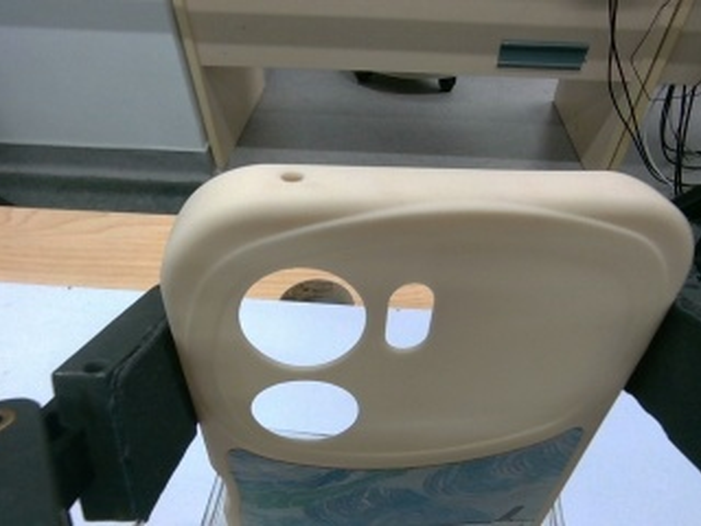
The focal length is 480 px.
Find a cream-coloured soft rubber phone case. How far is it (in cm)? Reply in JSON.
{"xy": [548, 253], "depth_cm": 6.7}
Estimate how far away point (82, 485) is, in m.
0.06
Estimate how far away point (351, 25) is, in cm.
116.8
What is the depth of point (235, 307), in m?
0.07
